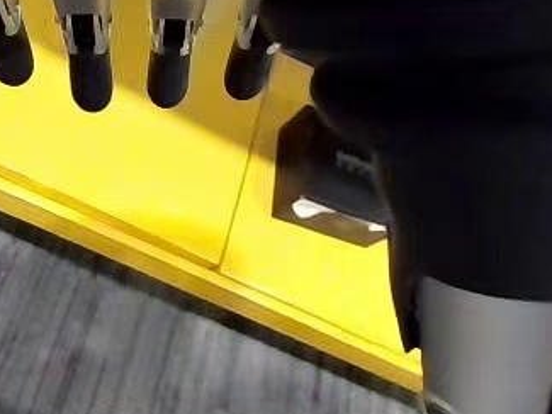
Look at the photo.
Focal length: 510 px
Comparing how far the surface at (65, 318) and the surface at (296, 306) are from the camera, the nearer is the surface at (296, 306).
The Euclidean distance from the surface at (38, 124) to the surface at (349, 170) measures 27 centimetres.
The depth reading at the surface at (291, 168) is 48 centimetres.
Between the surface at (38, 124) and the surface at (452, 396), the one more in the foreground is the surface at (452, 396).
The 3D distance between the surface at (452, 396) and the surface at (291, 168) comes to 37 centimetres.
